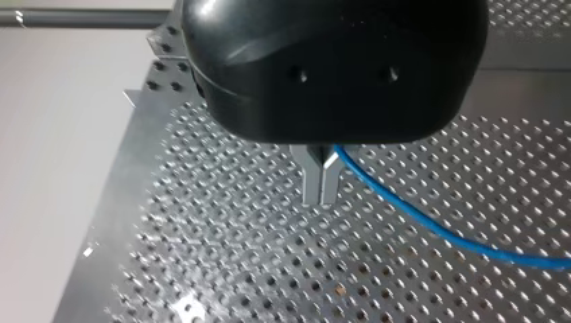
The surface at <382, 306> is 0.000m above the table.
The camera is 0.363m above the table.
